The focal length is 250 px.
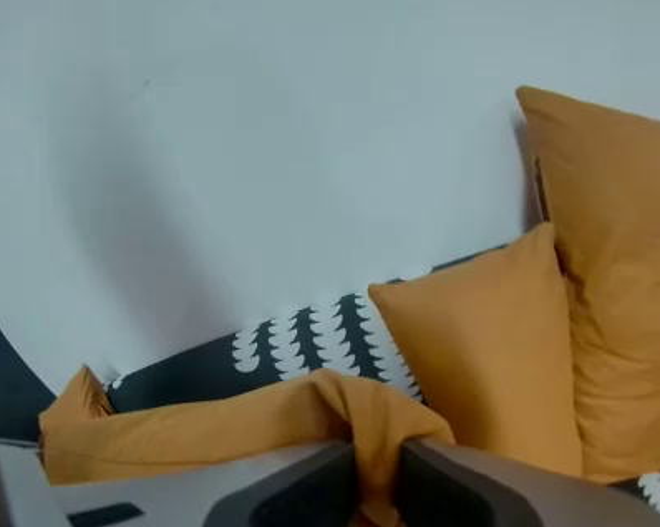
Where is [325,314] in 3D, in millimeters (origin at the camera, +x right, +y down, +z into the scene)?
(-6, 65, 324)

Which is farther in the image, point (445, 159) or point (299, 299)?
point (299, 299)

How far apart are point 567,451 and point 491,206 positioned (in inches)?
12.17

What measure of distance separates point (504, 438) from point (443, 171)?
29.6 centimetres

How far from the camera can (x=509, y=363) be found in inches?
6.79

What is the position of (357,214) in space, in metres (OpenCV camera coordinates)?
(0.033, -0.061, 0.314)

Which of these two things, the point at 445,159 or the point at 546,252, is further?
the point at 445,159

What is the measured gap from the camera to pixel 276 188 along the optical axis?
31.0 cm

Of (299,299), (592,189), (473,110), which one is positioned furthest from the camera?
(299,299)

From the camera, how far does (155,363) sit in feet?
1.39

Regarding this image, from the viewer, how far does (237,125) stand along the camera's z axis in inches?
11.23

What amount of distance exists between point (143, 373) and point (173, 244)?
0.29 meters

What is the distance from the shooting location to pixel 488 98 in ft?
0.80

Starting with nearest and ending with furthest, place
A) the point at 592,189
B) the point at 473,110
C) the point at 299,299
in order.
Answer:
the point at 592,189 → the point at 473,110 → the point at 299,299

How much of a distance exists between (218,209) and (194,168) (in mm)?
60

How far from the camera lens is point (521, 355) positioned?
0.17 meters

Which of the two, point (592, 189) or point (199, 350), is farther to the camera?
point (199, 350)

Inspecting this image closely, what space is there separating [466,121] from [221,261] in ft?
1.17

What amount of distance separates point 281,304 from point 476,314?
0.856 feet

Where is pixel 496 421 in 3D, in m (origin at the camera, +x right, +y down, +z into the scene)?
(0.144, 0.135, 0.160)

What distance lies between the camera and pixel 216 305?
374 millimetres

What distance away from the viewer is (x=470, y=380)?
180 millimetres

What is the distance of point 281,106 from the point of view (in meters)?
0.28
